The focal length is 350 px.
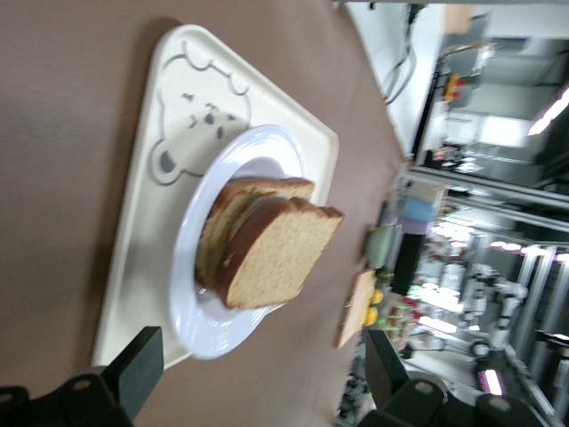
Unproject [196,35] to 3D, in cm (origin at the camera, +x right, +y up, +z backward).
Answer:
(-6.3, 12.7, -23.8)

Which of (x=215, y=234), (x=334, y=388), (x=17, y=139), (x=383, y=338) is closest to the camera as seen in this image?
(x=383, y=338)

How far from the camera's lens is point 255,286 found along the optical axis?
1.009ft

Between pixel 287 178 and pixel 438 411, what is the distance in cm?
28.0

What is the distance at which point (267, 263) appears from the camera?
0.303 metres

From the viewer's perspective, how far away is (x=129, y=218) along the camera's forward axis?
22.9 centimetres

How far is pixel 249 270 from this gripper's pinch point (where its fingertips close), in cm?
12.4

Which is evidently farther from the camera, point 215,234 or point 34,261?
point 215,234

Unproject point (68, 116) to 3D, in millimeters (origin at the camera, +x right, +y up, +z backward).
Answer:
(-116, 54, -181)

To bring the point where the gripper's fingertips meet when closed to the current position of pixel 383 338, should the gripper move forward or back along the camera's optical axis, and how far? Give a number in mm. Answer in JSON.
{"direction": "back", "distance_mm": 26}

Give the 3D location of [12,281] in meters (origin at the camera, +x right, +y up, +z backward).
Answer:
(-0.143, -0.033, -0.178)

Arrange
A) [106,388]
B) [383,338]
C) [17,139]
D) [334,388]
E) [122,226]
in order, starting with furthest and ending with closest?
[334,388], [122,226], [17,139], [383,338], [106,388]

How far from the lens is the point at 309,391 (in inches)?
34.96

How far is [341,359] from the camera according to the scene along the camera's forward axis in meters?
1.227

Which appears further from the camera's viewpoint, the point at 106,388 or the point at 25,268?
the point at 25,268

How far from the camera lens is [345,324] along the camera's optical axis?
1.040 meters

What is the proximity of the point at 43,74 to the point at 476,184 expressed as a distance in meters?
1.458

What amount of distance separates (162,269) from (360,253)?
0.810 m

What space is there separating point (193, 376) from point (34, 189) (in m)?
0.258

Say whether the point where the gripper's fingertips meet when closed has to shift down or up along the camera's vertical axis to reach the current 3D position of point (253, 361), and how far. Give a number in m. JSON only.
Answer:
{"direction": "down", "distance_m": 0.145}

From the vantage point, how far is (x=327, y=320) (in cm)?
86.5

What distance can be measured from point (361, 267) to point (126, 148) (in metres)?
0.961

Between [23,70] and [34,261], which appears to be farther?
[34,261]

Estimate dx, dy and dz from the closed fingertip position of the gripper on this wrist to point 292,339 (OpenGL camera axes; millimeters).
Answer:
(19, -163, -471)

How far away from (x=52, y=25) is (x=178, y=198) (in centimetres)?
13.7

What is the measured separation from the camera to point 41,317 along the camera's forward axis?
0.642ft

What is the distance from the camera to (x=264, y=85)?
0.327m
